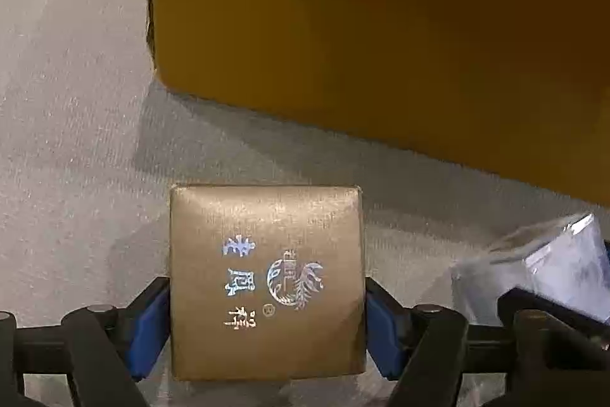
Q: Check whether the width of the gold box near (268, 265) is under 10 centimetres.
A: Yep
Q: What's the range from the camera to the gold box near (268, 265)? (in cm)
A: About 12.1 centimetres
